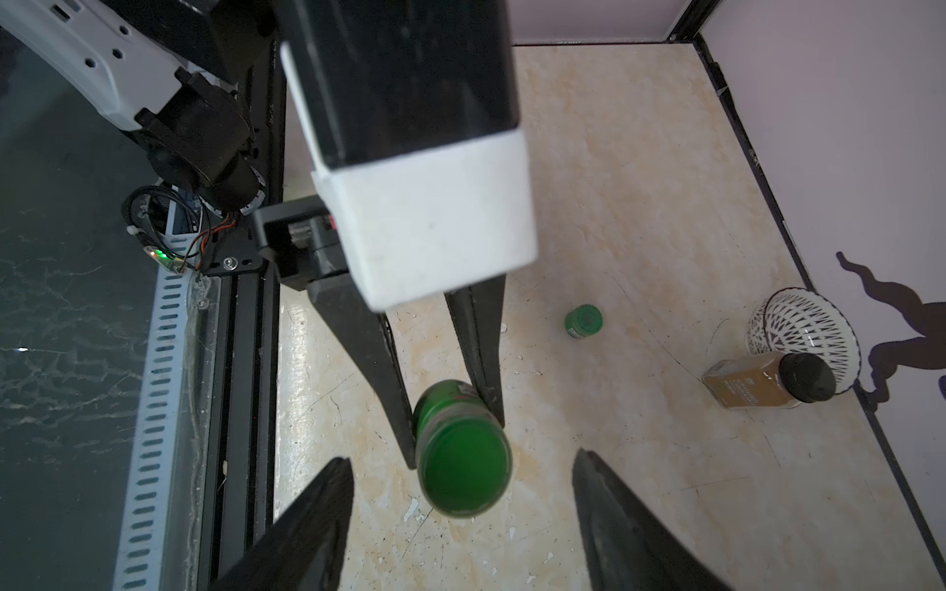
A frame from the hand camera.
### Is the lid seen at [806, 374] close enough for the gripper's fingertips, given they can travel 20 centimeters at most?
No

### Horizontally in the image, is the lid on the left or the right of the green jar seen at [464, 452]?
right

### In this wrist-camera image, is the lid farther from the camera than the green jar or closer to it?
farther

